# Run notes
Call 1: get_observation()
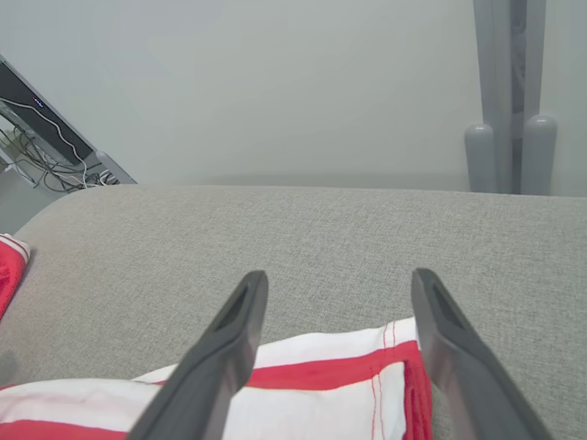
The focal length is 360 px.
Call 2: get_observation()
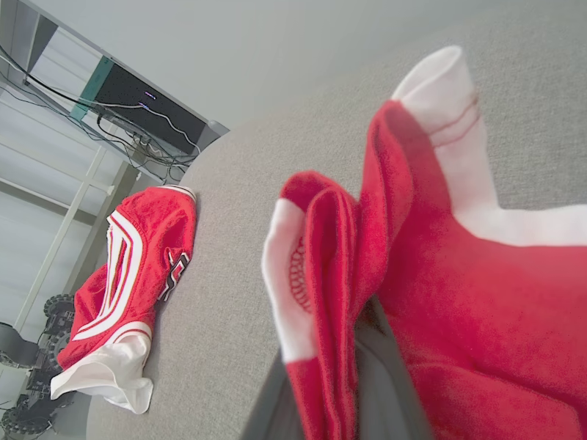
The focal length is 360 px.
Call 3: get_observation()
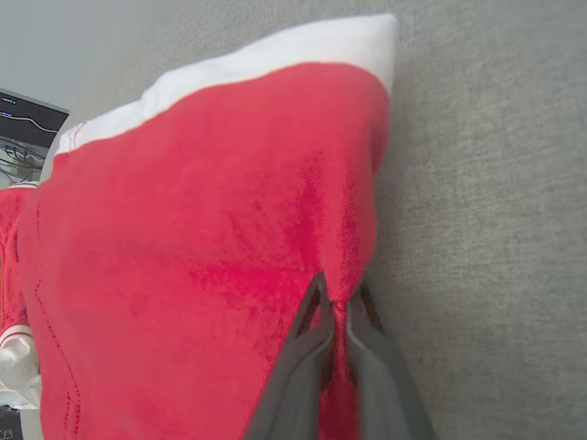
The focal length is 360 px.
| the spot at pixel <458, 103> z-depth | 11cm |
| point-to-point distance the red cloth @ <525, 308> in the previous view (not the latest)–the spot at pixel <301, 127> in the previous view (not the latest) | 31cm |
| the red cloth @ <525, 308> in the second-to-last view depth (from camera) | 11cm |
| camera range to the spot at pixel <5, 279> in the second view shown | 210cm |
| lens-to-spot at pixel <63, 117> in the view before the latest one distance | 153cm |
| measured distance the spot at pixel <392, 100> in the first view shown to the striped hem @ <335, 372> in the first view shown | 41cm |
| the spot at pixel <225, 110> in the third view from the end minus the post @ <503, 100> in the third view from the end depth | 25cm |
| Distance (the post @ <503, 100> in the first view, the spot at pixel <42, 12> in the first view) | 79cm |
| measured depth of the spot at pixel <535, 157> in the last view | 9cm |
